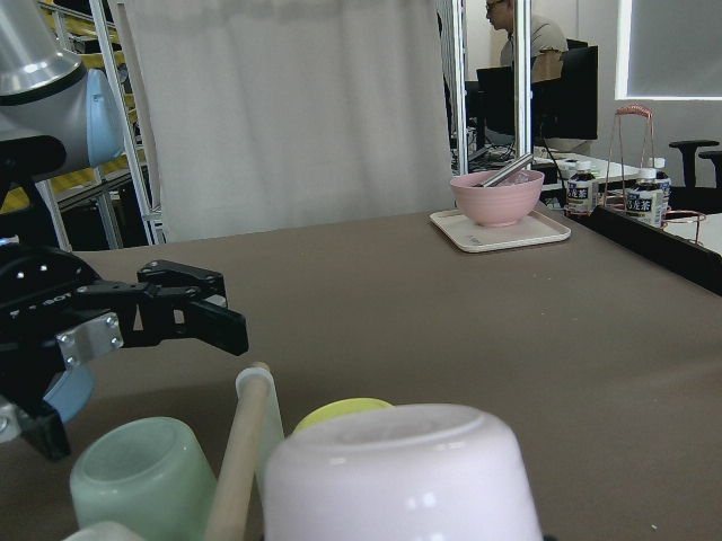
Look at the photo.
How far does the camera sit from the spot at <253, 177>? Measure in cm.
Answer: 186.2
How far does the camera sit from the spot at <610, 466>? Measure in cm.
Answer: 42.6
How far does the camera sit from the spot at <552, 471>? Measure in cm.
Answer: 42.8
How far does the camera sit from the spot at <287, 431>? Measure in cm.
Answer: 52.2
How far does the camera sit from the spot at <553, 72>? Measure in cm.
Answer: 198.5
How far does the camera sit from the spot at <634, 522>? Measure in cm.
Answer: 37.1
